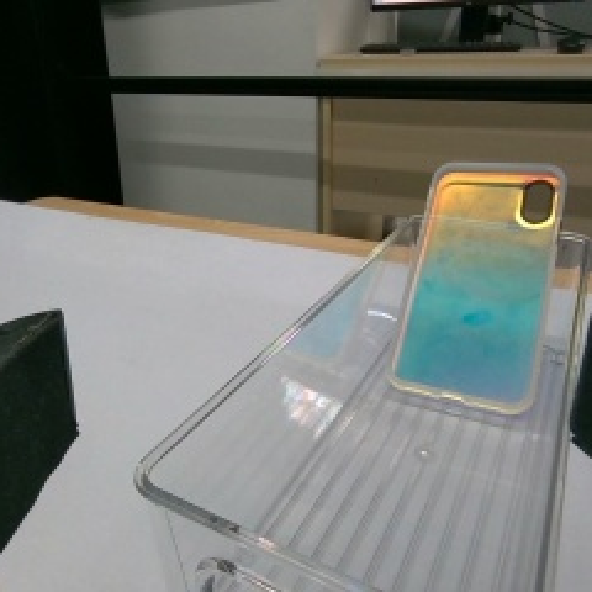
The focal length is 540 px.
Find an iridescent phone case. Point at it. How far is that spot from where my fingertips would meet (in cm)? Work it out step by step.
Where the fingertips would meet: pixel (314, 326), depth ~ 11.2 cm
Iridescent phone case: pixel (482, 297), depth ~ 29.1 cm
Ahead = object depth - fingertip depth = 29.1 - 11.2 = 17.9 cm
Right of the fingertips ~ 10.5 cm
Down from the fingertips ~ -0.5 cm
Total distance = sqrt(ahead**2 + right**2 + down**2) = sqrt(17.9**2 + 10.5**2 + (-0.5)**2) = 20.8 cm
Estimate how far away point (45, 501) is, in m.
0.23
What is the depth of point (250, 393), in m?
0.19
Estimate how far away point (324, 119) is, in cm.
150.7
